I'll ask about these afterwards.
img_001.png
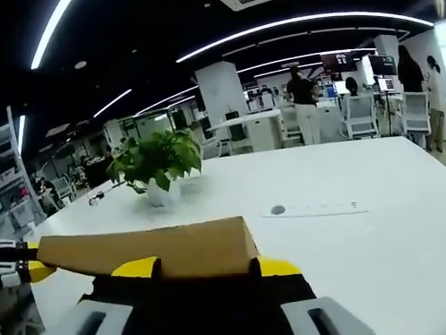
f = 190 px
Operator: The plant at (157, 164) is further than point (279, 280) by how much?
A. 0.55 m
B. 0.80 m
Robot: A.
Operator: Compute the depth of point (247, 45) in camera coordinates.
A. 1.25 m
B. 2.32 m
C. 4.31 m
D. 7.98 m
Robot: C.
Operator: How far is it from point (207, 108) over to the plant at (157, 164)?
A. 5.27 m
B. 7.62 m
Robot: A.
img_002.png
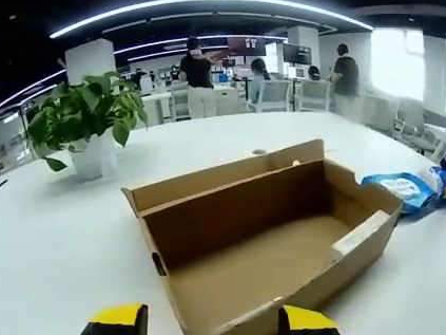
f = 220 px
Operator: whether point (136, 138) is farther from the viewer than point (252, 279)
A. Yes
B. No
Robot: A.
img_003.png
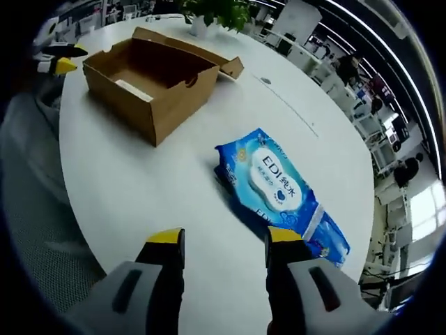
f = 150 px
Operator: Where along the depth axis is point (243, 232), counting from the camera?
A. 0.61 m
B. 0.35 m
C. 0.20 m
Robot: C.
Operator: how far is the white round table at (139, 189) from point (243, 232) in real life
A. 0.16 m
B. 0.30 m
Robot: A.
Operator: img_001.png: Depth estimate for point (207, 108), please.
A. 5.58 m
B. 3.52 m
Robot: A.
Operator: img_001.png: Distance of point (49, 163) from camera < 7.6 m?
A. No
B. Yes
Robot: B.
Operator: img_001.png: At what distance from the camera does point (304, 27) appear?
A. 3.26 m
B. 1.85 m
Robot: A.
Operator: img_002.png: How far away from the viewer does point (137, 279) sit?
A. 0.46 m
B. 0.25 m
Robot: B.
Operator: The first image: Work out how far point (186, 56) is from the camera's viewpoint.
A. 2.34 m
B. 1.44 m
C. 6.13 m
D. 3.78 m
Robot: D.
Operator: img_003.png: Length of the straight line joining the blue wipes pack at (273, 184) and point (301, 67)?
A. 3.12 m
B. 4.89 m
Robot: A.
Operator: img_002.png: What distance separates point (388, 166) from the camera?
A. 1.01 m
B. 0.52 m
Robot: B.
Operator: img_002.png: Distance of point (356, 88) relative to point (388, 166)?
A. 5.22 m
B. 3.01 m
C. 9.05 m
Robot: B.
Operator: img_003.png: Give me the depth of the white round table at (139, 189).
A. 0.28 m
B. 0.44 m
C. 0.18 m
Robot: C.
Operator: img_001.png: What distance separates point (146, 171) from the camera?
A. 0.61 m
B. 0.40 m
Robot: A.
